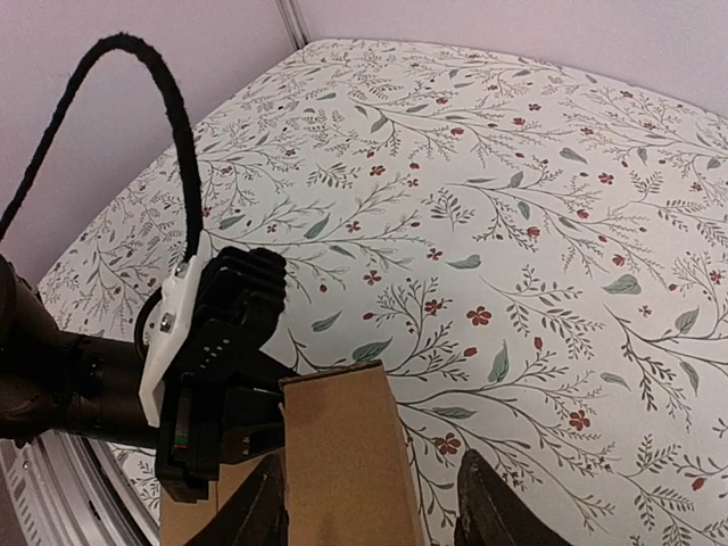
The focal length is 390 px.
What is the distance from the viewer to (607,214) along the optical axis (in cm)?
29.9

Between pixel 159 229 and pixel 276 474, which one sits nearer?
pixel 276 474

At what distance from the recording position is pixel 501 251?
0.30 m

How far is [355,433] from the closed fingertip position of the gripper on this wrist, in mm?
63

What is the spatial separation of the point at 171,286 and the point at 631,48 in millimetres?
578

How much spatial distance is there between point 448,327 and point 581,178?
20.5cm

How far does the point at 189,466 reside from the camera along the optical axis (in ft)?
0.45

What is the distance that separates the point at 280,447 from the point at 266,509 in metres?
0.12

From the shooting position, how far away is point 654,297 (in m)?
0.24

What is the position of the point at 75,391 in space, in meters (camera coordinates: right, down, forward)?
(-0.140, 0.059, 0.145)

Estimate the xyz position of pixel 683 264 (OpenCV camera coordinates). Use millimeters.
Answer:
(267, -5, 251)

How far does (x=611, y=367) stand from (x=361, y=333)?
18.6 centimetres

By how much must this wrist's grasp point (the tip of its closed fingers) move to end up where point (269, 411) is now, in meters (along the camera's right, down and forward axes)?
(-0.047, 0.014, 0.079)

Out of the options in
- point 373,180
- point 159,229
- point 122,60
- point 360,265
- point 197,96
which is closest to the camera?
point 360,265

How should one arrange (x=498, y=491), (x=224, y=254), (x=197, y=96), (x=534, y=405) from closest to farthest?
(x=498, y=491) → (x=224, y=254) → (x=534, y=405) → (x=197, y=96)

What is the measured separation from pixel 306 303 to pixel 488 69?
1.374ft

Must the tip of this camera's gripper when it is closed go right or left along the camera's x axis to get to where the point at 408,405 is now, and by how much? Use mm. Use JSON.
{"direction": "right", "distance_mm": 28}

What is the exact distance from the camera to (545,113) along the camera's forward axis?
0.40m

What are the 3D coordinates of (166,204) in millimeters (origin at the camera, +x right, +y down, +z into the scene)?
(-266, -89, 468)

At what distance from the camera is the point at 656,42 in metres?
0.34

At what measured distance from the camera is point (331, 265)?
33.8cm

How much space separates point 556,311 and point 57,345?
1.014ft

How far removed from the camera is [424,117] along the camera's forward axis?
1.446 feet

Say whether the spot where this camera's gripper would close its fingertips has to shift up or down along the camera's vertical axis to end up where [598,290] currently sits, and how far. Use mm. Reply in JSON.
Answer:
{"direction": "up", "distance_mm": 37}

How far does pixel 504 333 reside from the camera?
0.26m

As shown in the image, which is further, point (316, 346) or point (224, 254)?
point (316, 346)

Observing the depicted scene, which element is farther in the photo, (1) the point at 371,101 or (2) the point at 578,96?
(1) the point at 371,101
